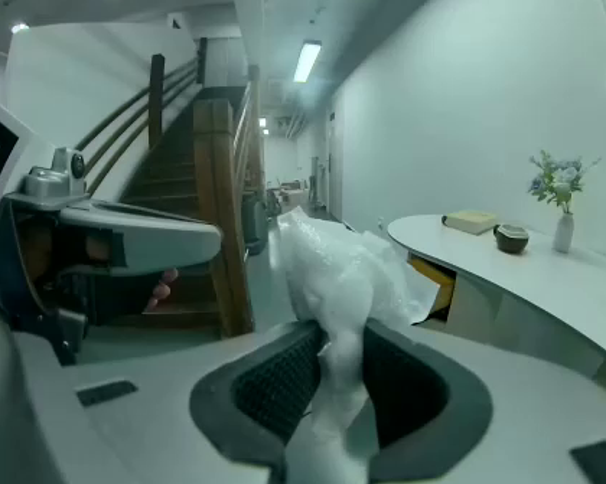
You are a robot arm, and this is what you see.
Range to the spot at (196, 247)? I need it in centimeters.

The camera is 14.6 centimeters from the spot at (196, 247).

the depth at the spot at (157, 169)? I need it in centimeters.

227.8 centimeters.

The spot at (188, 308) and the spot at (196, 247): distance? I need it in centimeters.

Roughly 145.0 centimeters in a straight line.

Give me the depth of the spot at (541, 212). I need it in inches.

That's 21.4 inches.

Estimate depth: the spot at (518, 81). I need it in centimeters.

Approximately 48.4 centimeters.

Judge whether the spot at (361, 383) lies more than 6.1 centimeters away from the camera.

Yes.

